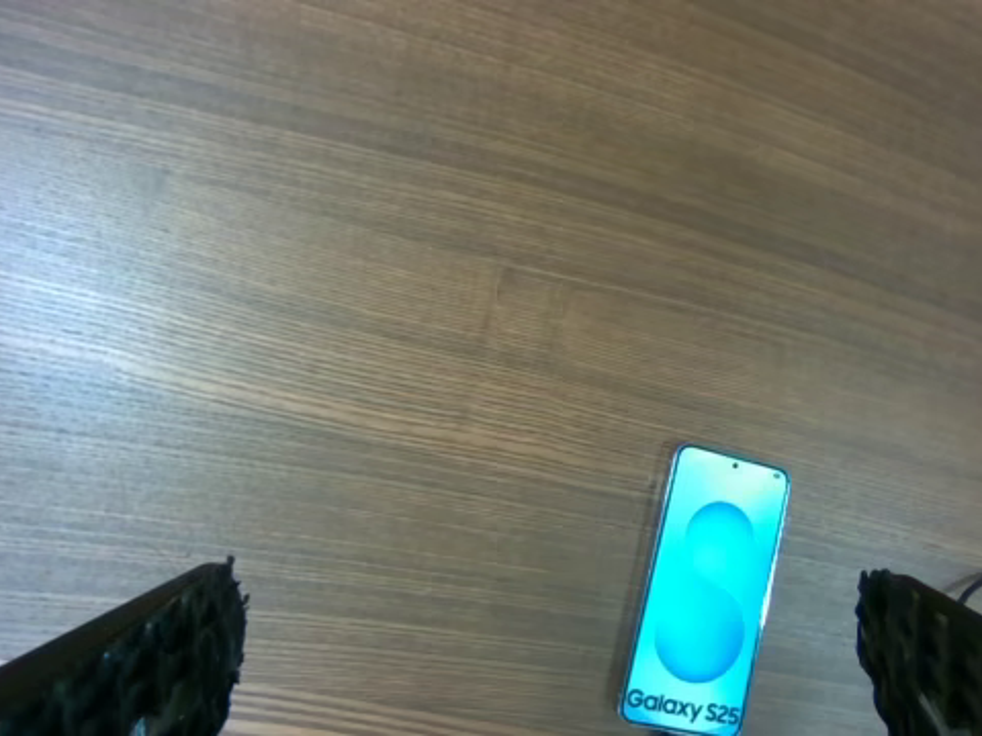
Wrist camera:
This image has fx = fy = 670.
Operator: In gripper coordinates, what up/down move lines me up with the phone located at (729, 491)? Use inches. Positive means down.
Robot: +5.7
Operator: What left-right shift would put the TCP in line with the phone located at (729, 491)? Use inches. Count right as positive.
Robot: +3.5
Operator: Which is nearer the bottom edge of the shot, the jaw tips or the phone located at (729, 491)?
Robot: the jaw tips
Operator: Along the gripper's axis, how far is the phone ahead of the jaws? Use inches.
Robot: 8.8
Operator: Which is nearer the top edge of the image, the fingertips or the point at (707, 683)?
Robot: the fingertips
